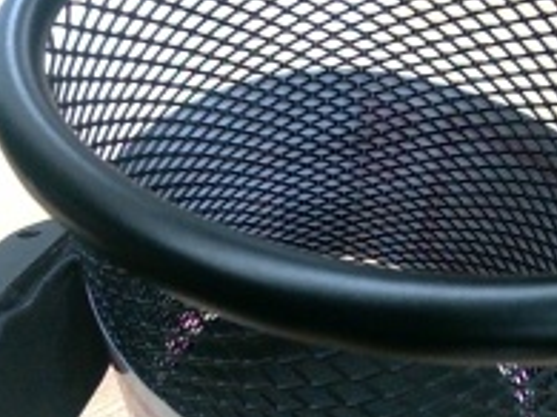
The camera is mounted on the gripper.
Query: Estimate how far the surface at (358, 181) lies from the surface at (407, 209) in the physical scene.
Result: About 1.4 centimeters.
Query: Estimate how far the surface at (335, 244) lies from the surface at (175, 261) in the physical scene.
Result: About 10.8 centimeters.
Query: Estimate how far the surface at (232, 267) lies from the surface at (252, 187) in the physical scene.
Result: About 9.2 centimeters.
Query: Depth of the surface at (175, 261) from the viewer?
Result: About 5.2 centimeters.
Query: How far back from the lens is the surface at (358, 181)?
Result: About 14.8 centimeters.
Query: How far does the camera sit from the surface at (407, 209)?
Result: About 14.9 centimeters.
